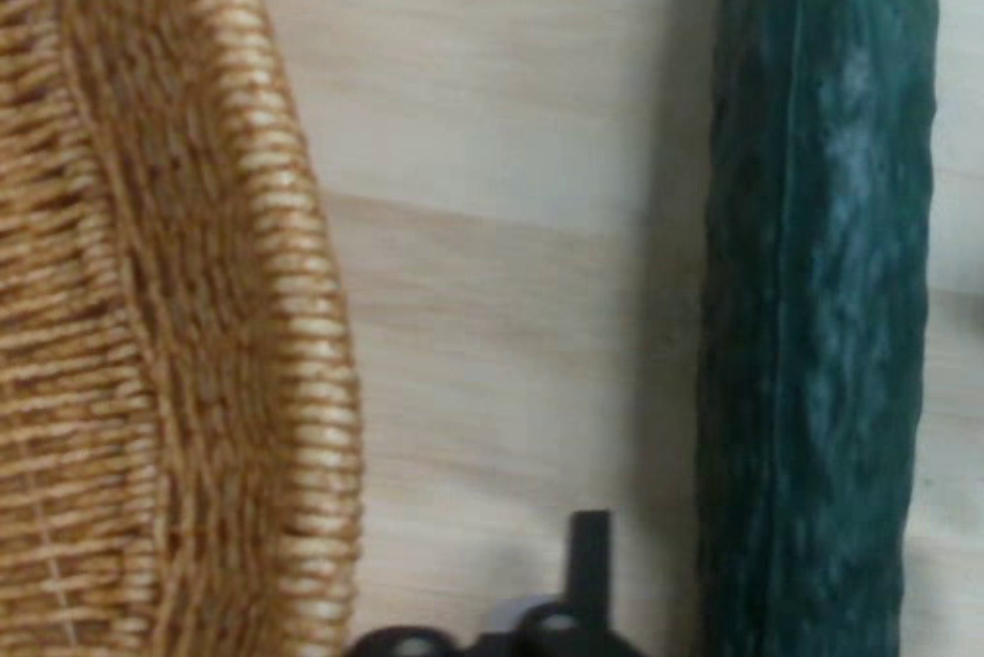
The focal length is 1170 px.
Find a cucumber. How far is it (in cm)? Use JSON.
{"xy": [828, 10], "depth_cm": 19.5}
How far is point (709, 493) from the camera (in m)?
0.200
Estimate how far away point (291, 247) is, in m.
0.149
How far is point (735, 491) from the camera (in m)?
0.194
